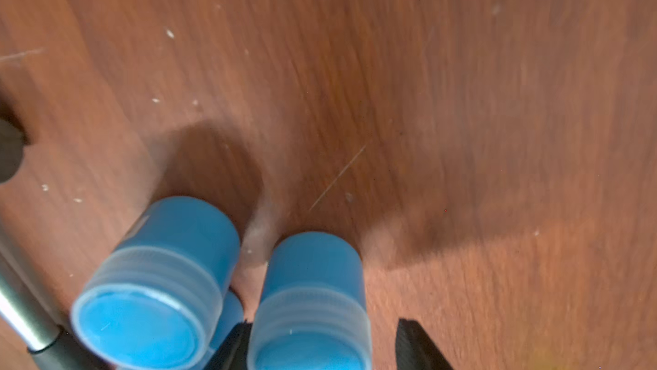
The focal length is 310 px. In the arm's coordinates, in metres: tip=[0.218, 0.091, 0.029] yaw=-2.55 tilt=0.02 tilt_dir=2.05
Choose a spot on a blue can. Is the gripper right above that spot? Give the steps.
Blue can: at (146, 313)
Spot straight below the gripper: (330, 287)
Offset right in the picture ≈ -0.044 m
Offset up in the picture ≈ 0.026 m (measured in the arm's xy plane; from this camera angle, the point appears below the landing spot)
Picture right, in the arm's axes = (cos(yaw), sin(yaw)) = (cos(-2.55), sin(-2.55)) = (-0.830, -0.558)
Picture up, in the arm's axes = (-sin(yaw), cos(yaw)) = (0.558, -0.830)
Move = offset right × picture right + offset up × picture up = -0.044 × (-0.830, -0.558) + 0.026 × (0.558, -0.830) = (0.051, 0.003) m
Goal = tip + move = (0.218, 0.091) + (0.051, 0.003) = (0.269, 0.094) m
Distance to move = √(0.051² + 0.003²) = 0.051 m
Lined up (within 0.02 m)? 0.051 ≥ 0.02, so no
